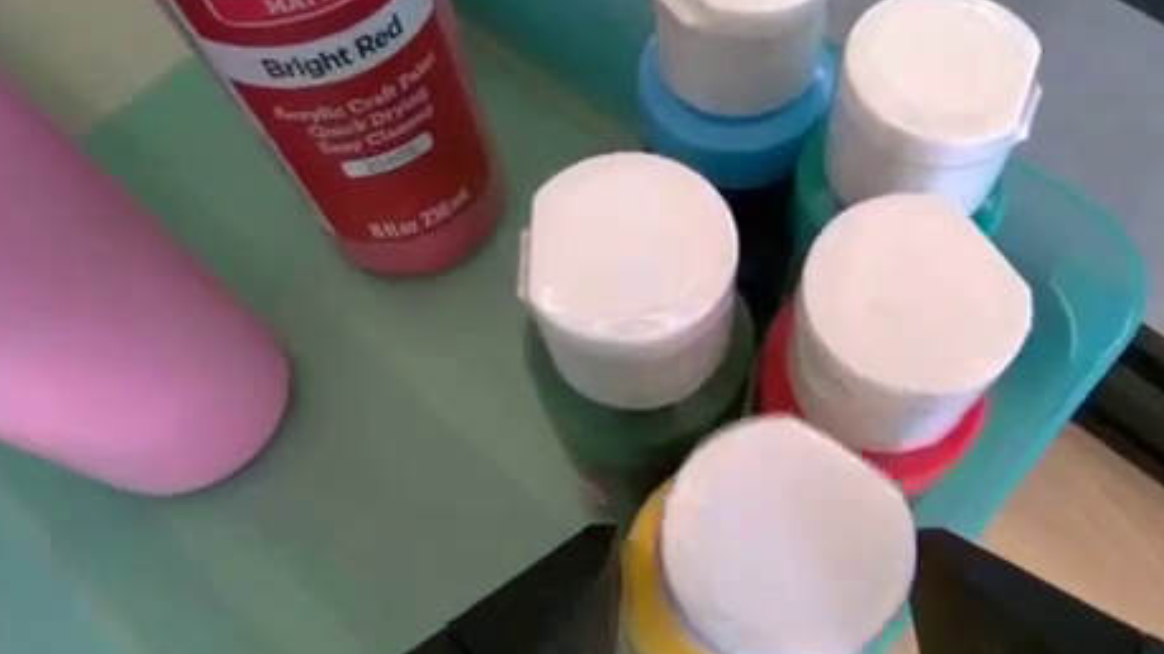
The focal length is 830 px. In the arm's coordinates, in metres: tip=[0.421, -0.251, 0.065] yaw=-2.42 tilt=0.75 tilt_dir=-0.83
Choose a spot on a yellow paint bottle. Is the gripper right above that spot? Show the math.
Yellow paint bottle: pixel (769, 541)
Where the gripper would land: (776, 563)
Error right in the image ≈ -0.003 m
Error up in the image ≈ -0.003 m
Image right, in the arm's axes = (cos(yaw), sin(yaw)) = (cos(-2.42), sin(-2.42)) = (-0.751, -0.661)
Image up, in the arm's axes = (-sin(yaw), cos(yaw)) = (0.661, -0.751)
Move = error right × image right + error up × image up = -0.003 × (-0.751, -0.661) + (-0.003) × (0.661, -0.751) = (0.000, 0.004) m
New position = tip + move = (0.421, -0.251) + (0.000, 0.004) = (0.421, -0.247) m
Length of the move = √(0.000² + 0.004²) = 0.004 m
Lined up (within 0.02 m)? 0.004 < 0.02, so yes
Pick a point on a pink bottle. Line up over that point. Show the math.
Pink bottle: pixel (72, 340)
Where the gripper would land: (776, 563)
Error right in the image ≈ -0.113 m
Error up in the image ≈ 0.038 m
Image right, in the arm's axes = (cos(yaw), sin(yaw)) = (cos(-2.42), sin(-2.42)) = (-0.751, -0.661)
Image up, in the arm's axes = (-sin(yaw), cos(yaw)) = (0.661, -0.751)
Move = error right × image right + error up × image up = -0.113 × (-0.751, -0.661) + 0.038 × (0.661, -0.751) = (0.110, 0.046) m
New position = tip + move = (0.421, -0.251) + (0.110, 0.046) = (0.531, -0.205) m
Length of the move = √(0.110² + 0.046²) = 0.119 m
Lined up already (within 0.02 m)? 0.119 ≥ 0.02, so no
